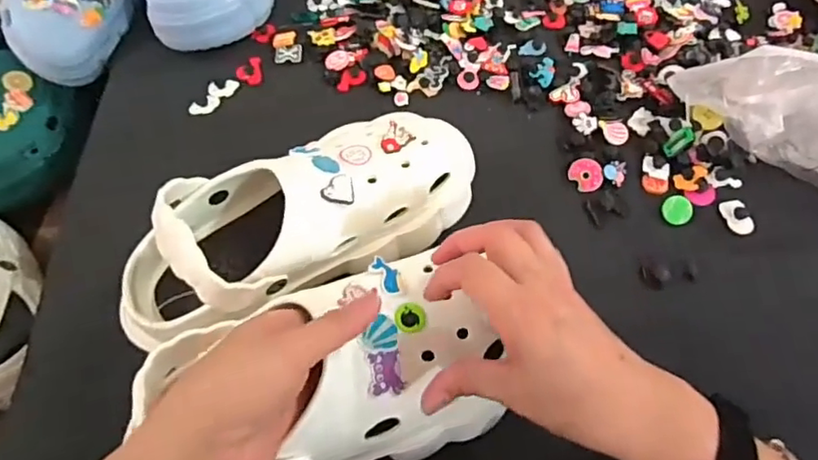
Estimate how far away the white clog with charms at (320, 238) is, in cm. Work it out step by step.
Endpoints: (122, 280), (473, 150)
Real size ≈ 28.2 cm
Apparent size = √((473 - 122)² + (280 - 150)²) = 374 px
Focal length ≈ 590 px
Depth = focal length × real size / apparent size = 590 × 28.2 / 374 = 44.5 cm
